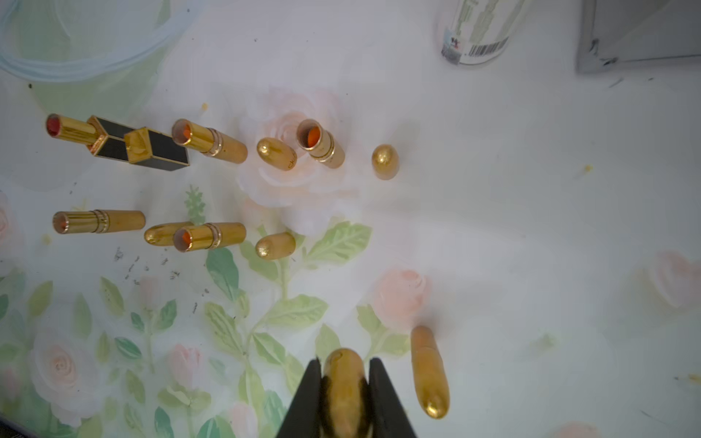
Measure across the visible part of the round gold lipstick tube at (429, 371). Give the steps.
Actual span: about 1.8 cm
Edge pixels: (413, 375), (443, 369)
Apparent span = sqrt((443 - 413)^2 + (375 - 369)^2) = 31 px
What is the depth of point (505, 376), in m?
0.18
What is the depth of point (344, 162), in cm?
19.7
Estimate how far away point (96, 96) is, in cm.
24.6
